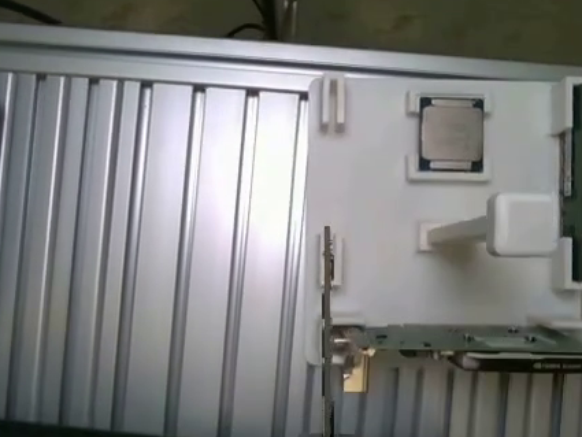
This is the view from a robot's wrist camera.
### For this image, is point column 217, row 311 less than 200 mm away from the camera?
nope

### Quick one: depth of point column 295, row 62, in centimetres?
40.3 cm

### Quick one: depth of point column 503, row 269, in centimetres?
37.8 cm

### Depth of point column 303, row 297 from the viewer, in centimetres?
38.6 cm

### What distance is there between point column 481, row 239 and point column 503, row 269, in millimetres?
114 mm

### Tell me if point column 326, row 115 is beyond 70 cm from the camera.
nope

